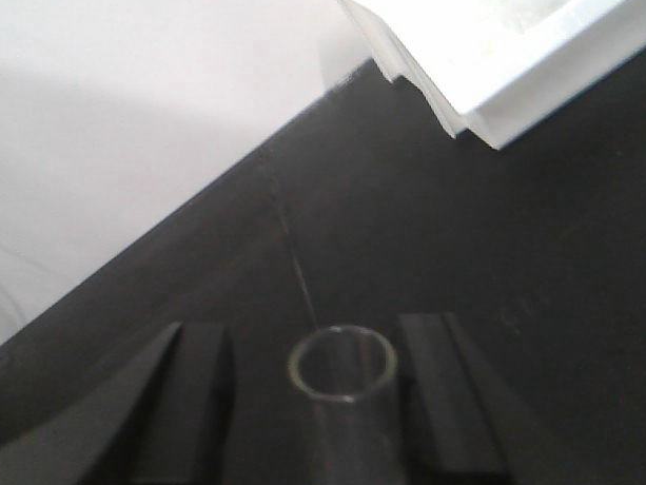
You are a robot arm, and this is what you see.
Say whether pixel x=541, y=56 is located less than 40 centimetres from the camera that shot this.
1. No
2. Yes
2
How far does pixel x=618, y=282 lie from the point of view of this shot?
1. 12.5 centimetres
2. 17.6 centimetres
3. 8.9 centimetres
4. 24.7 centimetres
4
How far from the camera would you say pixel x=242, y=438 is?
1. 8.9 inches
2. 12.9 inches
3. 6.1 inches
2
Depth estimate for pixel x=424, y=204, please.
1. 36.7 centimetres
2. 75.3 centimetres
1
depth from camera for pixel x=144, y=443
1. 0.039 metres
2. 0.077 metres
2
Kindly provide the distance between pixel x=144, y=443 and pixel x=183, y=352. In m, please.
0.027 metres
